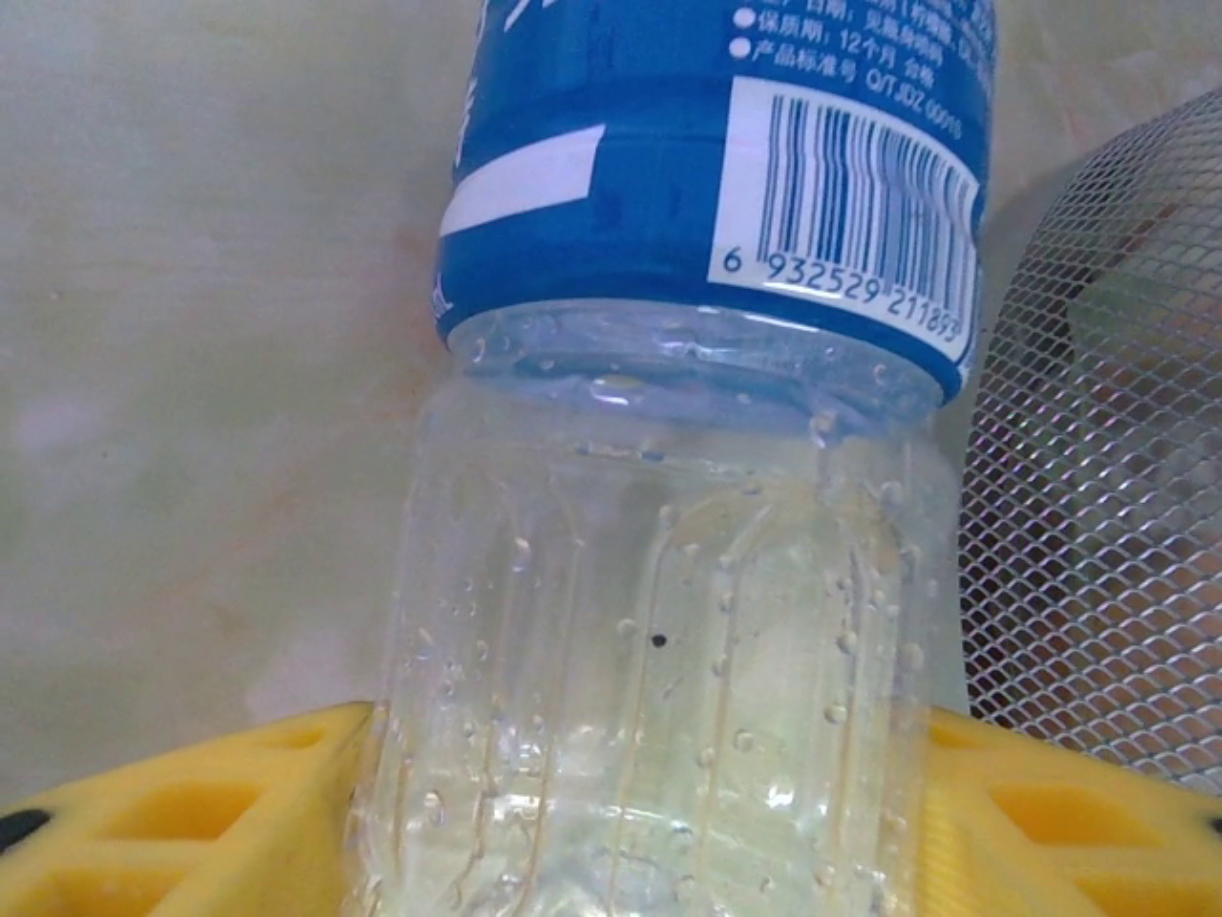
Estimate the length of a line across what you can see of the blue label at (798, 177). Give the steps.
Real size ~ 5.3 cm
Opposite edges: (462, 137), (982, 200)
Apparent size = sqrt((982 - 462)**2 + (200 - 137)**2) = 524 px
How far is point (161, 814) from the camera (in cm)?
6.9
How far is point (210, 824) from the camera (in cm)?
7.1
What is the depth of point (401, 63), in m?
0.113
